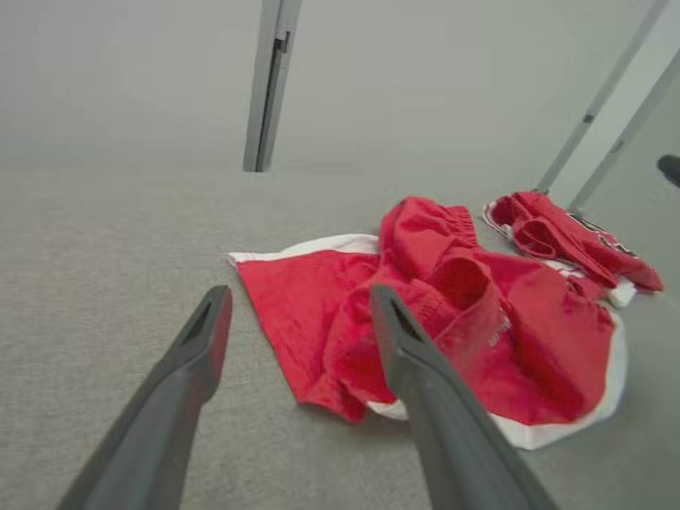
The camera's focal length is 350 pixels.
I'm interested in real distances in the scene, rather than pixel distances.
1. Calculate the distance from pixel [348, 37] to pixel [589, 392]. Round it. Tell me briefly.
The distance is about 70 cm.
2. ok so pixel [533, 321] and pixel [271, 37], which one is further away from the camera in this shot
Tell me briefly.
That would be pixel [271, 37].
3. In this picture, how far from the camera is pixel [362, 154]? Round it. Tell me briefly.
The depth is 86 cm.
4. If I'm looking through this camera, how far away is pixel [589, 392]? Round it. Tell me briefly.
22 cm.
